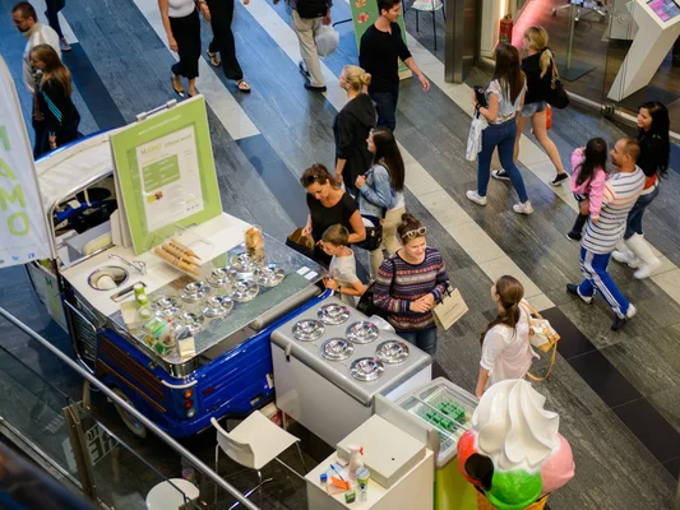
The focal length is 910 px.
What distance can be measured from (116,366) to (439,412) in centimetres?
213

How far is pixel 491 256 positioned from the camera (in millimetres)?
7514

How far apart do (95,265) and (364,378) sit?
215 centimetres

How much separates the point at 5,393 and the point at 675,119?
23.5ft

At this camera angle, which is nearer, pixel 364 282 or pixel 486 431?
pixel 486 431

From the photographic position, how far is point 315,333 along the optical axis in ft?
17.7

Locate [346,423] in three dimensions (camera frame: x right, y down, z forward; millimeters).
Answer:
(37, 971, 5211)

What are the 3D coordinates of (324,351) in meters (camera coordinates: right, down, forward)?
(-0.09, 0.56, 5.24)

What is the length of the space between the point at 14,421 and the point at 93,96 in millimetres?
5807

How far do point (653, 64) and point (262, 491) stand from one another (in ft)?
21.7

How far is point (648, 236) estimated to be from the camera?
761cm

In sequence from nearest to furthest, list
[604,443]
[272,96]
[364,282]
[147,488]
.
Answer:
[147,488] → [604,443] → [364,282] → [272,96]

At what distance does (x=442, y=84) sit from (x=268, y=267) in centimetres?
507

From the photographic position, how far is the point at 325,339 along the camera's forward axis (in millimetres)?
5341

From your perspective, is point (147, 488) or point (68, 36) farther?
point (68, 36)

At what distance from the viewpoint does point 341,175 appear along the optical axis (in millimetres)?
7289

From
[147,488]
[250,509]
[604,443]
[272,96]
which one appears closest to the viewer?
[250,509]

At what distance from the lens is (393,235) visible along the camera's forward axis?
676 cm

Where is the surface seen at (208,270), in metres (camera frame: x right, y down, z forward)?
(-0.87, 0.11, 6.03)

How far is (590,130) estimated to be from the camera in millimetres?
9285

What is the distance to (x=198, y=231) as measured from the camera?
6.50 meters

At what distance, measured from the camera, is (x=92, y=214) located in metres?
6.49
